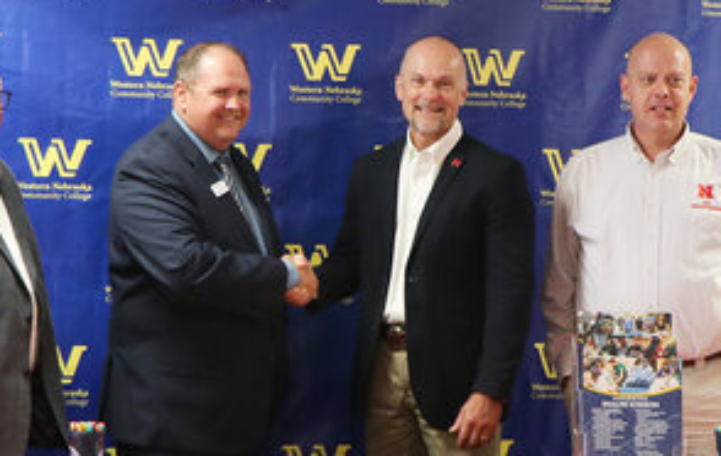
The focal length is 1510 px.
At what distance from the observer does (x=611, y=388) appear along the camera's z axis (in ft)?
11.9

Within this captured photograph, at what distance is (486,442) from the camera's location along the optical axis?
4.62m

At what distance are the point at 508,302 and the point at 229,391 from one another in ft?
2.88

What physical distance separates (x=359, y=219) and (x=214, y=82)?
0.72 metres

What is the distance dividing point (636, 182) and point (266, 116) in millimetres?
1283

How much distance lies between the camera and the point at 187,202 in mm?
4348

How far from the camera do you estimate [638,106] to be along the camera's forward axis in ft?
15.0

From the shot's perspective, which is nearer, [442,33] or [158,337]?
[158,337]

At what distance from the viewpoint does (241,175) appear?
4594 millimetres

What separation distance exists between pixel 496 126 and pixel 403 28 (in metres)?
0.47

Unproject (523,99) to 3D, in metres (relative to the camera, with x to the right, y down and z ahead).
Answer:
(0.56, -0.44, 5.28)

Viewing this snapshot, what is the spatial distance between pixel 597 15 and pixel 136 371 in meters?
2.12

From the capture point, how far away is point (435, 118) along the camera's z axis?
4679 mm

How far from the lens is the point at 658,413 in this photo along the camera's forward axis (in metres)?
3.62

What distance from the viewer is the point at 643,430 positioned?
3621 mm

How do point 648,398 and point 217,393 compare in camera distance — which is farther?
point 217,393

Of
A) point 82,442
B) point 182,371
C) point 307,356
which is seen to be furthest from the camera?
point 307,356

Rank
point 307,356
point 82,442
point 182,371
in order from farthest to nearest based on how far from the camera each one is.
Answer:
point 307,356 → point 182,371 → point 82,442

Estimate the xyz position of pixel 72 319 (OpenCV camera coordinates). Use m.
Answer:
(-0.95, 0.30, 4.94)

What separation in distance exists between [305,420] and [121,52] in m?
1.38

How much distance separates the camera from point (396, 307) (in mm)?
4602

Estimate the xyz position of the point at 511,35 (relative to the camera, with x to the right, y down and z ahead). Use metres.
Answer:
(0.52, -0.66, 5.27)
